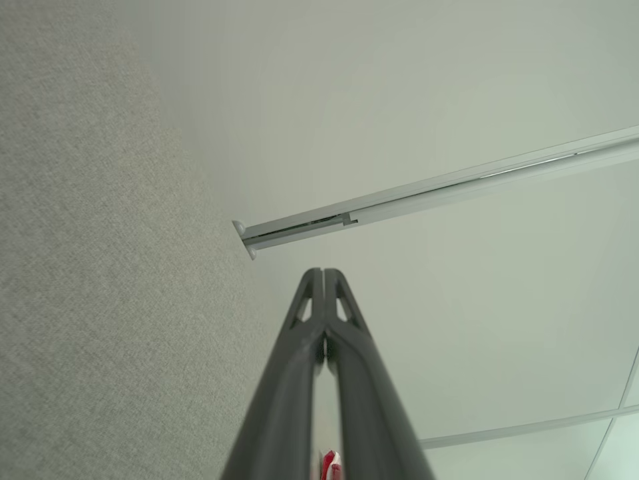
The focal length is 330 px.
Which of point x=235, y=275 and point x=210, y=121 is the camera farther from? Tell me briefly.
Point x=210, y=121 is further away.

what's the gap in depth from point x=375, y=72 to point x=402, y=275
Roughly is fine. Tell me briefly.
Around 224 mm deeper.

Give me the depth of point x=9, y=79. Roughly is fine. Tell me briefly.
That's 177 mm.

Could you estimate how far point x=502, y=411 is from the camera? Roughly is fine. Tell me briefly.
Around 1110 mm.

